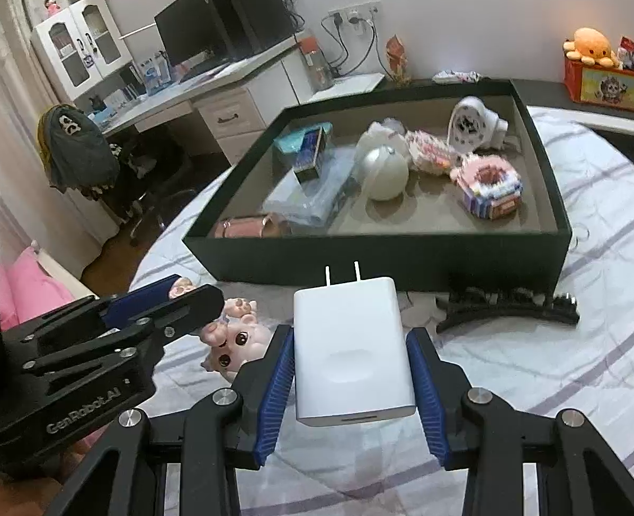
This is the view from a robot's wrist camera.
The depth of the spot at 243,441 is 6.9 centimetres.
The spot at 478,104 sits 25.9 centimetres from the camera.
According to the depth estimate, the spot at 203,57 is 153.5 centimetres from the camera.
